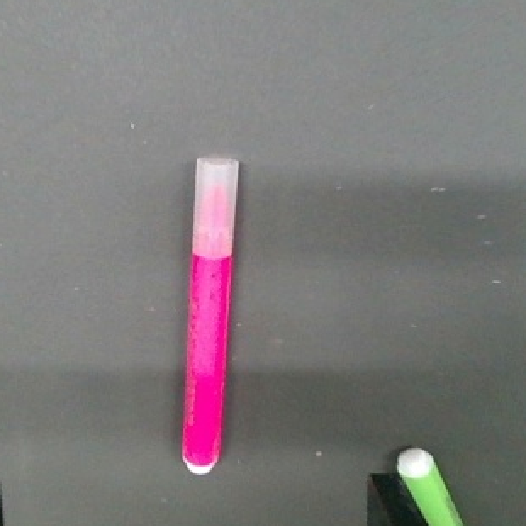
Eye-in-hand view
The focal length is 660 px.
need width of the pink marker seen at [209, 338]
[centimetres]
1.6 centimetres
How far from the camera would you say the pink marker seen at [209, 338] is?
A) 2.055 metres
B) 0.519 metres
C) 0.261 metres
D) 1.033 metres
C
